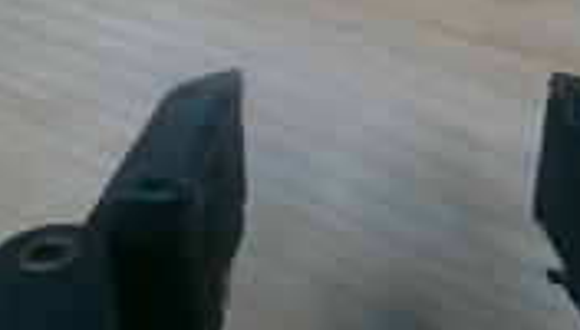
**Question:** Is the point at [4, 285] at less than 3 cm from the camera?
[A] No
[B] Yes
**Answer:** A

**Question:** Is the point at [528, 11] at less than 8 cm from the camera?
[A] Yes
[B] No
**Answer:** B

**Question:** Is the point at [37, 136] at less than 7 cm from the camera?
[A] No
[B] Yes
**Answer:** A

